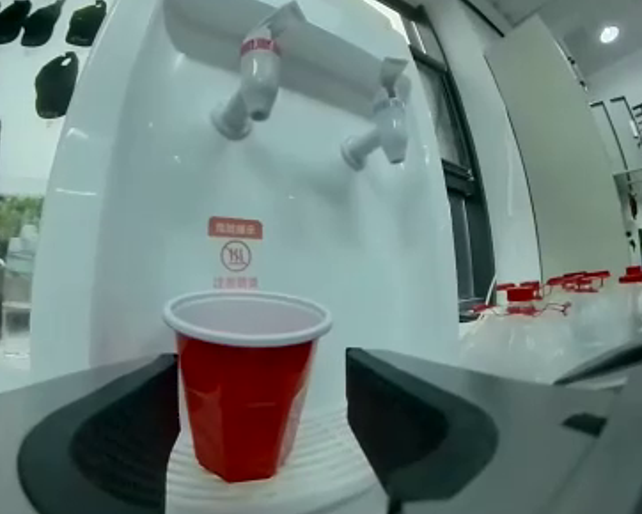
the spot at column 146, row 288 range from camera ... 11.5cm
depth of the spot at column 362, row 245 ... 21.1cm
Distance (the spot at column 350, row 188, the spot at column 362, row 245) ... 4.6cm
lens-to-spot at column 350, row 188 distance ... 21.2cm
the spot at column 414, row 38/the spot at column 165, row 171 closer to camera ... the spot at column 165, row 171
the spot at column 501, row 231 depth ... 134.5cm
